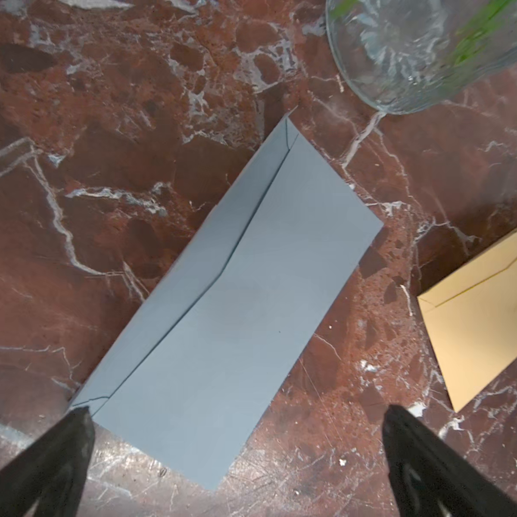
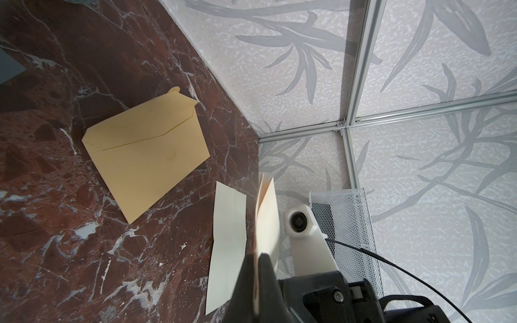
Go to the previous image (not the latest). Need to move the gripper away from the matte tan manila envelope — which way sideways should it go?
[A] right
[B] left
[B] left
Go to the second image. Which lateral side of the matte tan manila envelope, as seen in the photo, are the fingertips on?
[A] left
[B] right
[B] right
